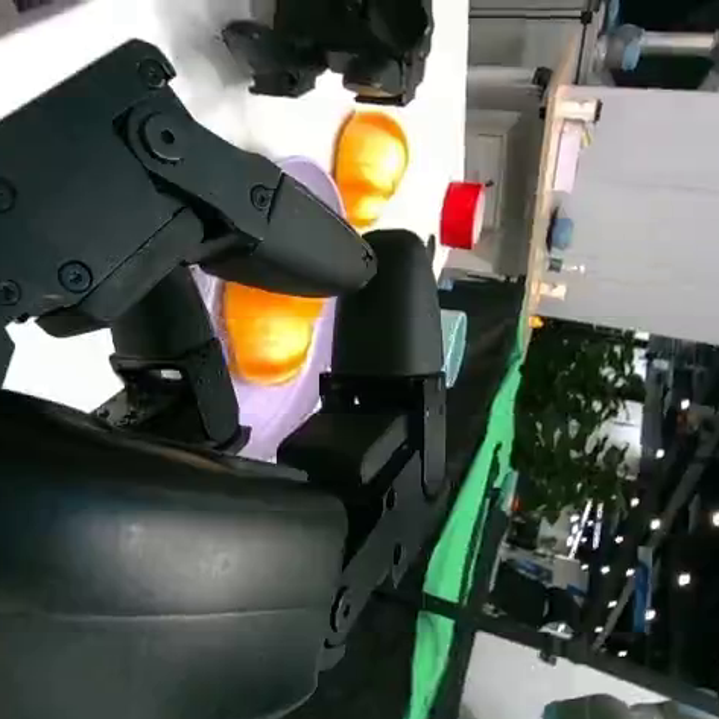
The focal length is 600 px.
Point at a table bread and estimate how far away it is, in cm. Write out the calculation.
Pixel: (371, 151)
Edge pixels: (333, 168), (405, 173)
Apparent span = √((405 - 333)² + (173 - 168)²) = 72 px
True span ≈ 6.0 cm
Distance from the camera = focal length × true span / apparent span = 600 × 6.0 / 72 = 50.0 cm
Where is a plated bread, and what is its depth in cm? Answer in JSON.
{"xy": [269, 326], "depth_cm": 35.2}
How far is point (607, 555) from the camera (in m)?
5.29
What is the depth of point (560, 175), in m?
2.21
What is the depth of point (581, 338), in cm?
402.8
